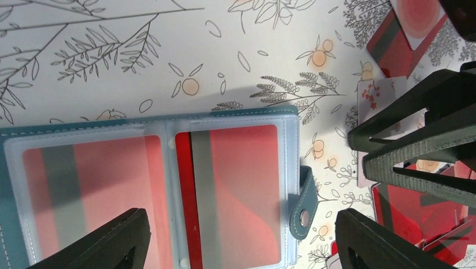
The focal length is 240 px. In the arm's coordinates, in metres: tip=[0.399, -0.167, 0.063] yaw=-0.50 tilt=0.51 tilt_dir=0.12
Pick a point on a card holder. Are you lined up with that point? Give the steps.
Card holder: at (202, 168)
Going straight down, the gripper lands at: (211, 186)
Error right in the image ≈ -0.005 m
Error up in the image ≈ 0.011 m
Image right, in the arm's axes = (cos(yaw), sin(yaw)) = (cos(-0.50), sin(-0.50)) = (0.878, -0.479)
Image up, in the arm's axes = (-sin(yaw), cos(yaw)) = (0.479, 0.878)
Move = error right * image right + error up * image up = -0.005 * (0.878, -0.479) + 0.011 * (0.479, 0.878) = (0.001, 0.012) m
Target = tip + move = (0.399, -0.167) + (0.001, 0.012) = (0.400, -0.155) m
Length of the move = sqrt(0.001^2 + 0.012^2) = 0.012 m
Lined up (within 0.02 m)? 0.012 < 0.02, so yes
